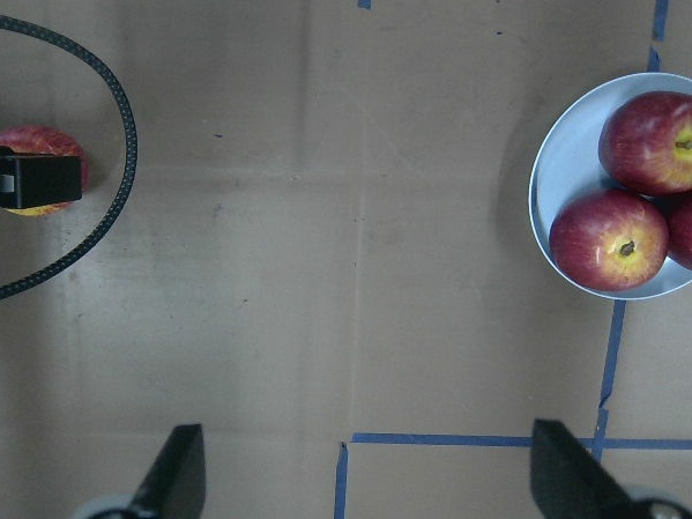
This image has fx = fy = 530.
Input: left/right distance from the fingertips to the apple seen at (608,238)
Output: 19.3 centimeters to the right
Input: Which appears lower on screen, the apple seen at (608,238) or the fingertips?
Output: The fingertips
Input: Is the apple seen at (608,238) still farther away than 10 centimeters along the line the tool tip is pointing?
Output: Yep
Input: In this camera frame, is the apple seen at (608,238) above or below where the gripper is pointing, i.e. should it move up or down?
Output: Up
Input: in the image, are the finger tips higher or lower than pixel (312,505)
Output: Higher
